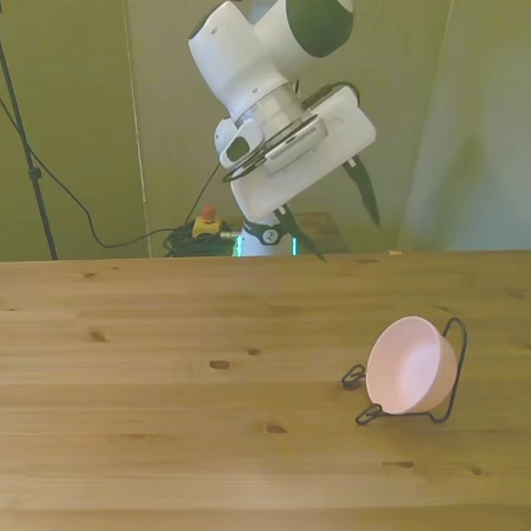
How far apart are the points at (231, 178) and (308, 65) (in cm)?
18.5
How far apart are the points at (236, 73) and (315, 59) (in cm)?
12.2
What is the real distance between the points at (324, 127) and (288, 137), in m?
0.049
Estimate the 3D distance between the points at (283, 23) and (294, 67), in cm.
5.6
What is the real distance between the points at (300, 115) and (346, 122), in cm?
6.0
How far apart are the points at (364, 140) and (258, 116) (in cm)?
14.1
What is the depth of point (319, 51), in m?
0.628
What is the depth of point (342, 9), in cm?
59.7
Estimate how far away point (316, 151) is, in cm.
63.3
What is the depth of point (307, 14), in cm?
59.4
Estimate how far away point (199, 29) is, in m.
0.606
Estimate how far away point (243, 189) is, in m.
0.655
